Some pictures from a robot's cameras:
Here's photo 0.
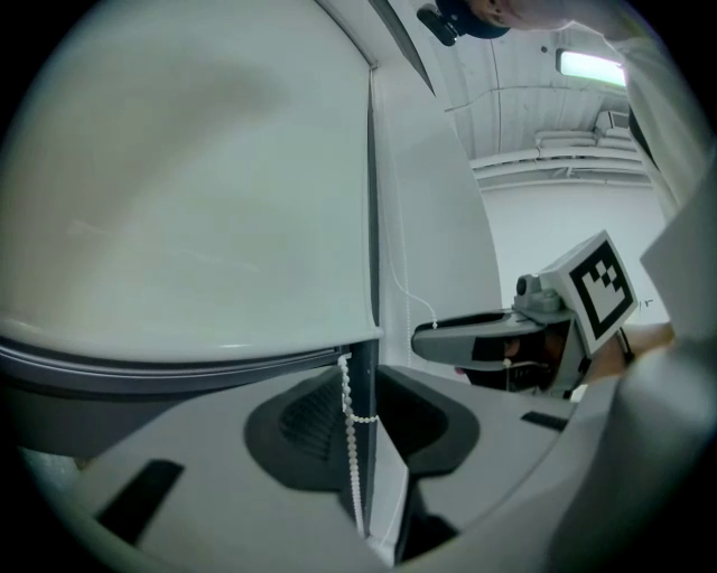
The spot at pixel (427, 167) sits 33 cm from the camera.
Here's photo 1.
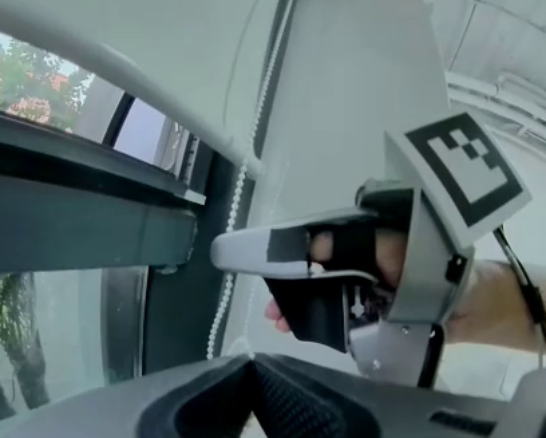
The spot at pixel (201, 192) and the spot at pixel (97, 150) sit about 12 cm from each other.
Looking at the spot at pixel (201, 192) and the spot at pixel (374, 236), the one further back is the spot at pixel (201, 192).
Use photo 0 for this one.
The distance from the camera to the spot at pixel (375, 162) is 42 cm.
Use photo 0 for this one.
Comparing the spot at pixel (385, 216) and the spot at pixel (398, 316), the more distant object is the spot at pixel (385, 216).
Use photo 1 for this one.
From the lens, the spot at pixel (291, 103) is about 27 cm away.
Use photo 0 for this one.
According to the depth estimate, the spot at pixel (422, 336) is 15 cm from the camera.
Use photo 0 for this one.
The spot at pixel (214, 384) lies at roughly 12 cm from the camera.
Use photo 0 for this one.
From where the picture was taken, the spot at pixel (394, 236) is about 36 cm away.
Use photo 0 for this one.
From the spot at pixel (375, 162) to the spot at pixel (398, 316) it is 42 cm.
